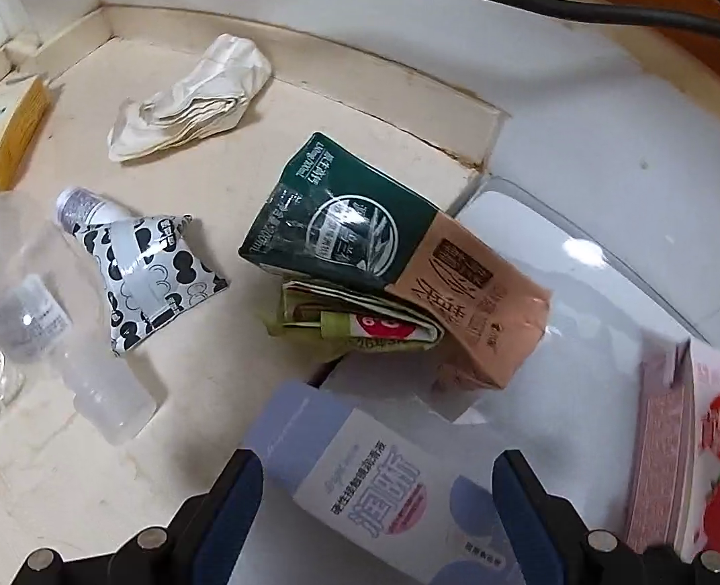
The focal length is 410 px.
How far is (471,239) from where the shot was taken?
0.137 metres

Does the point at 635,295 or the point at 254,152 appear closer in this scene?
the point at 635,295

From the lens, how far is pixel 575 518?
0.072 m

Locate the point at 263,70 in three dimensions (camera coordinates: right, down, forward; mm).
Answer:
(-58, -136, 220)

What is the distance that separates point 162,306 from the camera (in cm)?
15.5

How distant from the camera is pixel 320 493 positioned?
0.106 m

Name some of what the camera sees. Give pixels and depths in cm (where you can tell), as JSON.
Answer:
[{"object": "pale lavender-and-white rectangular carton", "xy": [395, 495], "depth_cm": 10.6}, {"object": "small yellow-and-white box", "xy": [9, 129]}, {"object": "beige counter", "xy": [307, 119], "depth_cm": 22.1}]

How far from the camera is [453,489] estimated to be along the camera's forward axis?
4.24 inches

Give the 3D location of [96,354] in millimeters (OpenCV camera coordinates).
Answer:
(-113, 23, 150)

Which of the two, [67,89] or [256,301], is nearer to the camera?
[256,301]

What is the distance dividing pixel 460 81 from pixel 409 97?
32mm

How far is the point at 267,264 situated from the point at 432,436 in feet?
0.284

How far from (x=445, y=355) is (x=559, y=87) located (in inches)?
4.76

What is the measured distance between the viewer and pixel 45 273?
6.94 inches

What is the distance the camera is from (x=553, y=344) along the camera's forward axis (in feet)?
0.545

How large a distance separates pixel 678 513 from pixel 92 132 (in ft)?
1.244

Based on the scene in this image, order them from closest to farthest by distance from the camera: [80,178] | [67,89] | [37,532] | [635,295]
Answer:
[37,532], [635,295], [80,178], [67,89]

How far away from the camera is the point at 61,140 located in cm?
22.9
